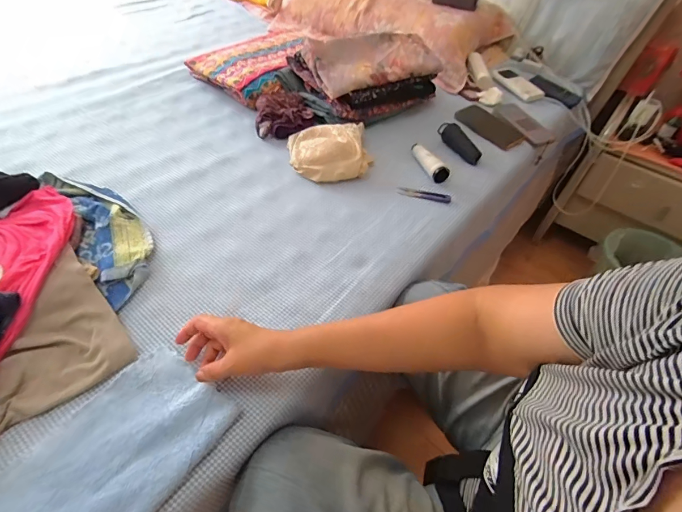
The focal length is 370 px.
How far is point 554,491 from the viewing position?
25.4 centimetres

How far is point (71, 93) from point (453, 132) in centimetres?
86.7

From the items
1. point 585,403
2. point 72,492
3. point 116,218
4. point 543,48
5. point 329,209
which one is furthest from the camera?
point 543,48

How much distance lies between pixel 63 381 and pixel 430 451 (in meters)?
0.798

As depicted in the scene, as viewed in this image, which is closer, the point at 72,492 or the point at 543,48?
the point at 72,492

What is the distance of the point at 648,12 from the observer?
101.6 cm

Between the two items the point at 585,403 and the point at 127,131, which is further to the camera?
the point at 127,131

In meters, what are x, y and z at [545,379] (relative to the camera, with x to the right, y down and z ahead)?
(0.182, 0.109, 0.325)

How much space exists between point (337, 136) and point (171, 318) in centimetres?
47.0

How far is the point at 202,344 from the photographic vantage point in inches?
18.08

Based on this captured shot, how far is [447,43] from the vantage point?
1.016 meters

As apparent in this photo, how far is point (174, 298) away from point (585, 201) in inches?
48.08

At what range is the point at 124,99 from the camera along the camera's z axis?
2.721ft

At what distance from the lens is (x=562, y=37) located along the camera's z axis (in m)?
1.089

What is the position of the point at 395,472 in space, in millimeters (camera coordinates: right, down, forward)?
(68, 271, 458)

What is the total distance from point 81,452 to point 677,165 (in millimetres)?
1410

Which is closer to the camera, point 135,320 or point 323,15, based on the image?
point 135,320

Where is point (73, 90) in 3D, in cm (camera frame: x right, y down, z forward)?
(-59.3, -36.7, 81.4)

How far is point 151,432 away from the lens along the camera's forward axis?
1.299 ft

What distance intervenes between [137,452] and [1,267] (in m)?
0.303

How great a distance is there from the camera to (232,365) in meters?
0.402

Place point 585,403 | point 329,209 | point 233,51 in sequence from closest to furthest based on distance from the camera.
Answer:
point 585,403
point 329,209
point 233,51

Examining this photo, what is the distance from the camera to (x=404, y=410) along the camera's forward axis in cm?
91.4
